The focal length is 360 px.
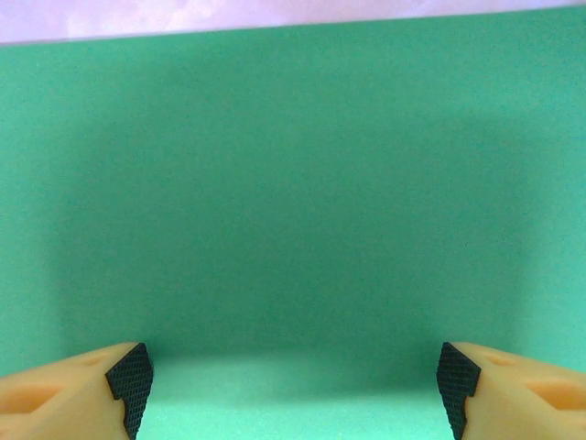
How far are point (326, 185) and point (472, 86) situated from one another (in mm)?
40

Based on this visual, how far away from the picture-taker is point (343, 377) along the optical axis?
96mm

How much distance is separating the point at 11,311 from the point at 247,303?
60 mm

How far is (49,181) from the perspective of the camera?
0.274 feet

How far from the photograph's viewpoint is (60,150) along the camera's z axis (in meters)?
0.082

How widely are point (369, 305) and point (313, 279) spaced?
0.016 metres

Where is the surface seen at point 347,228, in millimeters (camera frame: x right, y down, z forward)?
(13, 1, 87)

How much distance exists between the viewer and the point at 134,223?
8.6 centimetres

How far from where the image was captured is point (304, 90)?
8.0 cm

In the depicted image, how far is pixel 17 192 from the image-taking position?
0.276ft

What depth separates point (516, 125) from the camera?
0.083 metres

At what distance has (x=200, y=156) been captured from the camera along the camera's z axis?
0.083 meters

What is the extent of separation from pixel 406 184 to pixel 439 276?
0.082 ft

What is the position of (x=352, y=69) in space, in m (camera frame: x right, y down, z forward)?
(0.013, -0.034, 0.080)

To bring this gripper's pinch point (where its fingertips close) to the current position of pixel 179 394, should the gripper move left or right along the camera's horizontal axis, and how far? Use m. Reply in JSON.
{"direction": "left", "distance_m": 0.031}

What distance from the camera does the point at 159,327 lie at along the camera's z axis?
0.092 meters

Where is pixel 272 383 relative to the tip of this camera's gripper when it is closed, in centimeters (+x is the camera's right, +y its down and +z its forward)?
(-0.6, 0.7, 0.3)

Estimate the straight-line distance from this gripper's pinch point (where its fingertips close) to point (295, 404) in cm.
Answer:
1.5

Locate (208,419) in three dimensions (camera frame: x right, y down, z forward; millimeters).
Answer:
(-23, 54, 98)

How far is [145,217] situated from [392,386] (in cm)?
7.8

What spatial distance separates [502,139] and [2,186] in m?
0.118
